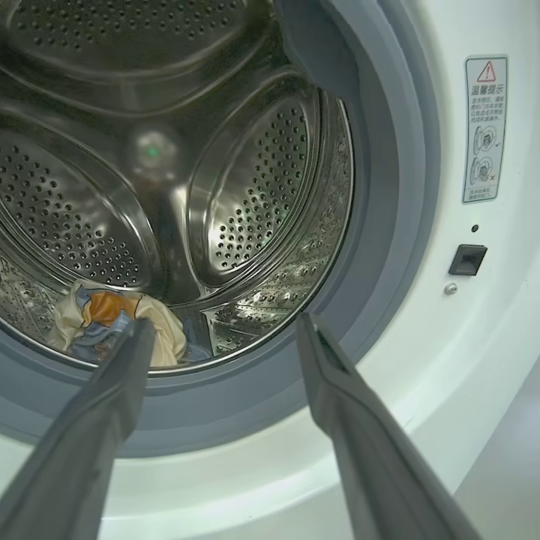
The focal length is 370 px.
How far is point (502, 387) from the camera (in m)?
0.245
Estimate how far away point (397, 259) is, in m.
0.207
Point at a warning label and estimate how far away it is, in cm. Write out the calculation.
Pixel: (484, 127)
Endpoints: (483, 201), (486, 56)
Apparent size = √((486 − 483)² + (201 − 56)²) = 145 px
Physical size ≈ 7.4 cm
Depth = focal length × physical size / apparent size = 370 × 7.4 / 145 = 18.9 cm
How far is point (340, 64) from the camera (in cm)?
18.0
